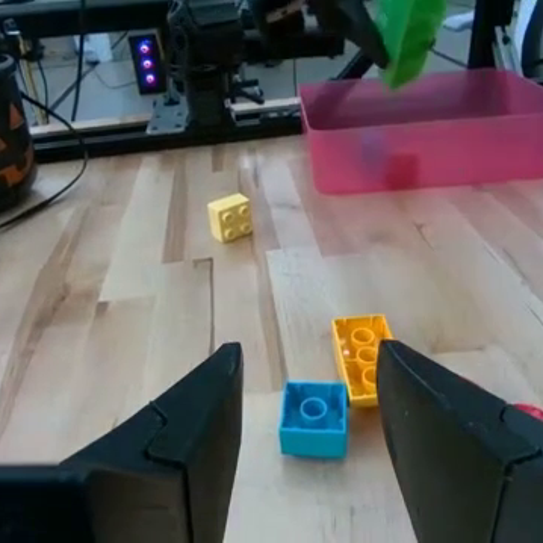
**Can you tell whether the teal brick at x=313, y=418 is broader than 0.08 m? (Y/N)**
N

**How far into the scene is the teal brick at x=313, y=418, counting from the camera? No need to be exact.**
0.24 m

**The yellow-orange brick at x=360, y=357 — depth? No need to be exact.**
0.27 m

